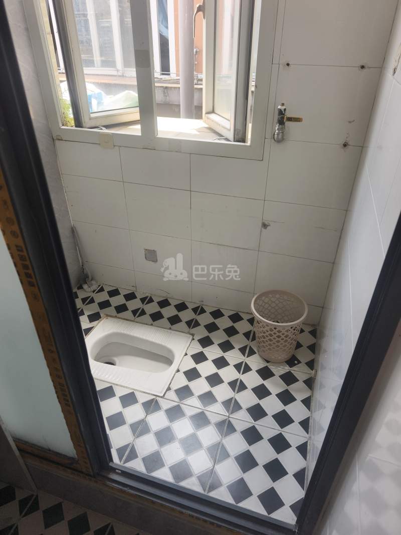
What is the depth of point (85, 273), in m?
1.92
